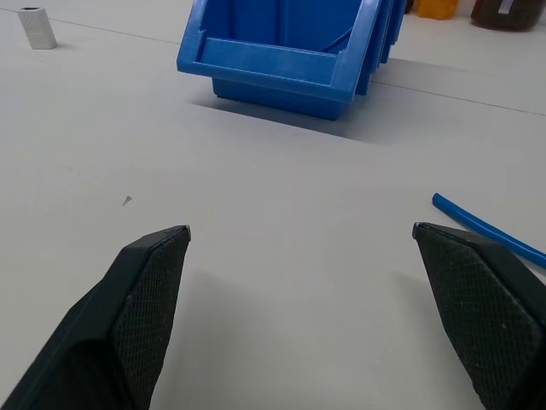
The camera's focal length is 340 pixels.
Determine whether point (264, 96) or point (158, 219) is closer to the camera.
Point (158, 219) sits closer.
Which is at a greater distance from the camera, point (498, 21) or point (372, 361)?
Point (498, 21) sits farther back.
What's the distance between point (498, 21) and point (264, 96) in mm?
Around 402 millimeters.
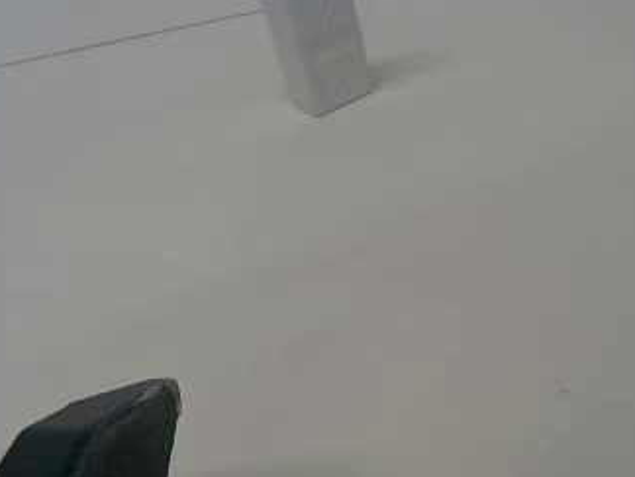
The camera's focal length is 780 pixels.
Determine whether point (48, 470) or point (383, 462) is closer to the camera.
Point (48, 470) sits closer.
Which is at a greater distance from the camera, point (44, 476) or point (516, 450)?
Point (516, 450) sits farther back.
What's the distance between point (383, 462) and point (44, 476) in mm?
Around 59 millimeters.
